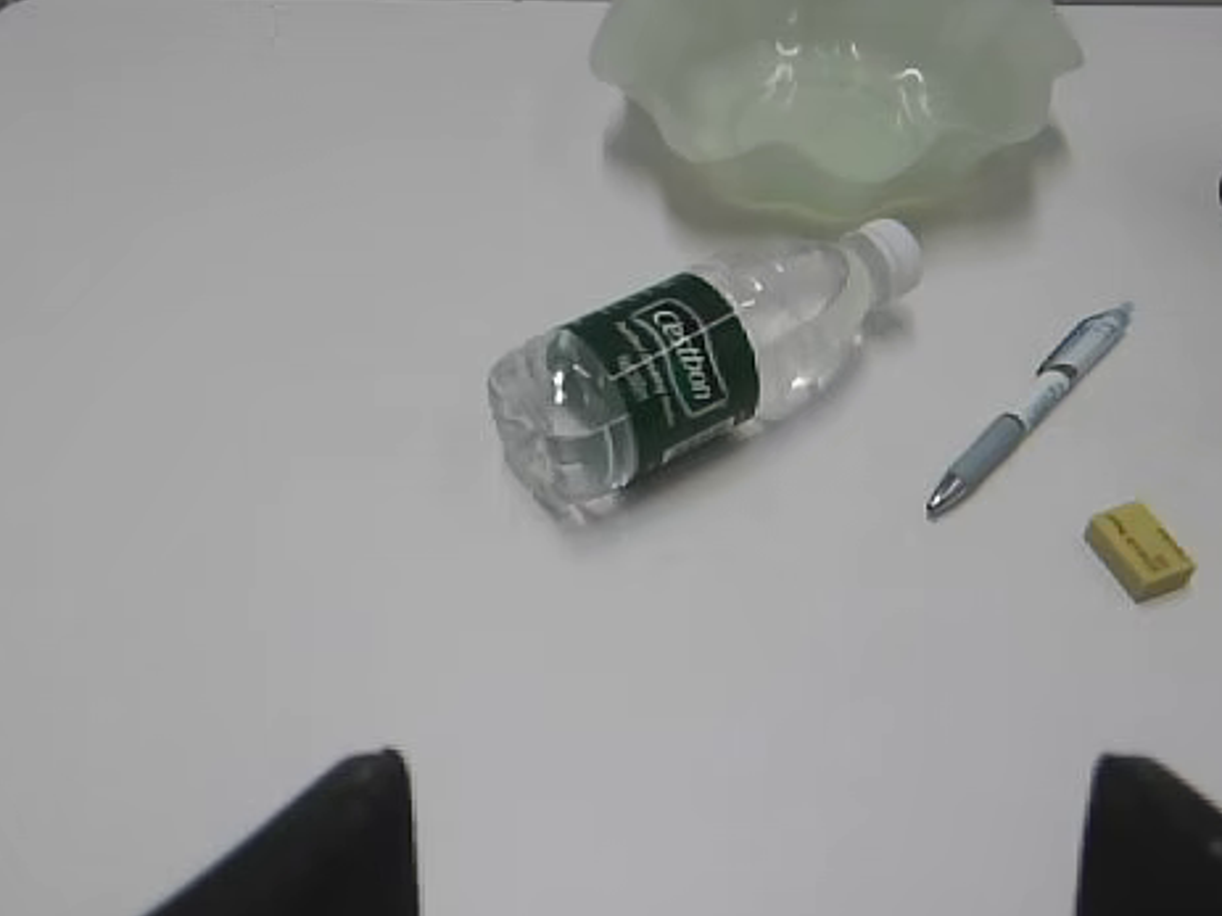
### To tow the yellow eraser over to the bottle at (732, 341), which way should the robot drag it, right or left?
left

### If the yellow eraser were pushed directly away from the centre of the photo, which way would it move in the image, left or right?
right

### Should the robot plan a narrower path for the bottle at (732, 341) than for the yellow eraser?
no

